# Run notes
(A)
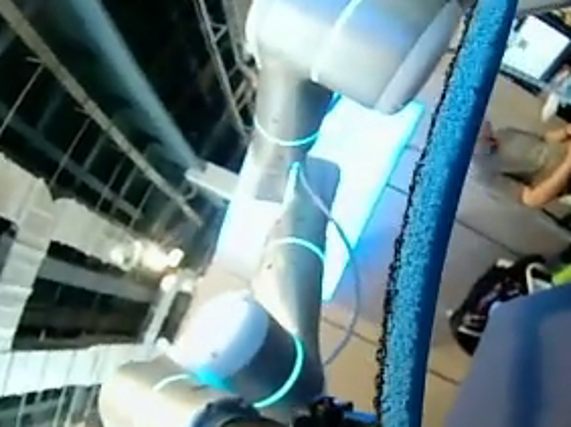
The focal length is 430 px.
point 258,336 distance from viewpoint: 0.41 m.
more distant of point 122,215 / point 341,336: Point 122,215.
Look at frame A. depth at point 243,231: 2.12 m.
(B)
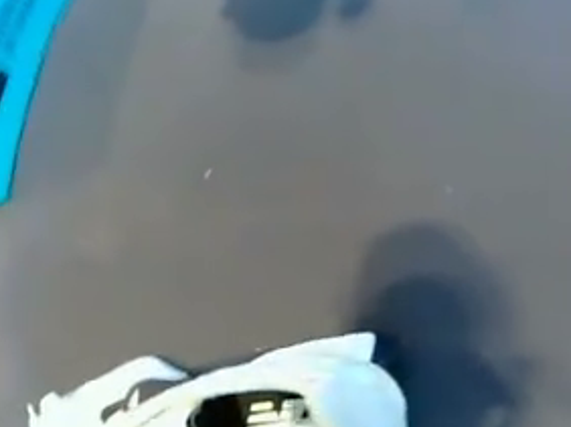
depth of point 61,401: 0.25 m.
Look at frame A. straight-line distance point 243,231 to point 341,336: 0.78 m.
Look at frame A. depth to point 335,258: 2.04 m.
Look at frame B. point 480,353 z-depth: 0.22 m.
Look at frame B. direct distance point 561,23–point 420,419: 0.32 m.
